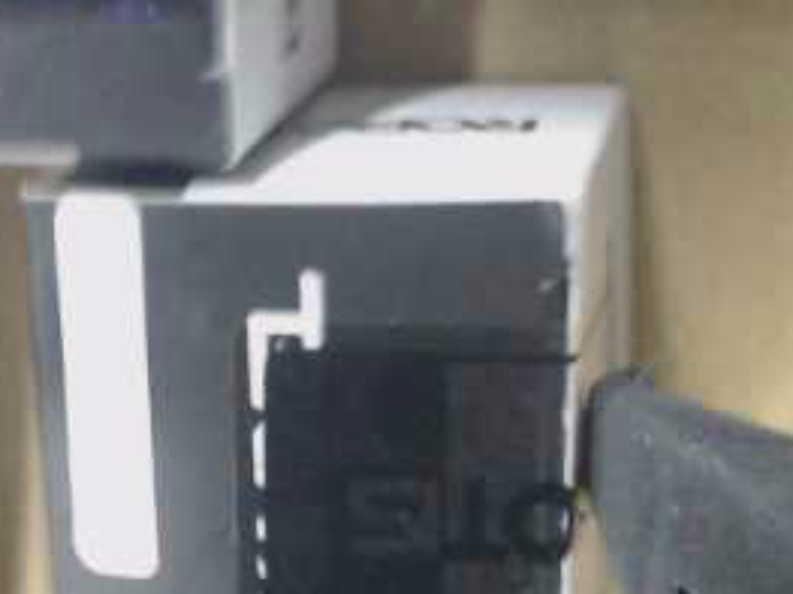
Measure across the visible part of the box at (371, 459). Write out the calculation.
Actual size ≈ 4.7 cm
Opposite edges: (46, 459), (577, 459)
Size in pixels = 577 - 46 = 531 px
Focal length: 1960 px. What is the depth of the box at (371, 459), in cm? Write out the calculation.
Distance from the camera = focal length * actual size / size in pixels = 1960 * 4.7 / 531 = 17.3 cm
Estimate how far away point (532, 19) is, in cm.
20.7
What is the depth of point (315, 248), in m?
0.16
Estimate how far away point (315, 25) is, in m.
0.20
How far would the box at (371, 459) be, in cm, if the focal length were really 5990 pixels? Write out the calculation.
Distance from the camera = focal length * actual size / size in pixels = 5990 * 4.7 / 531 = 53.0 cm
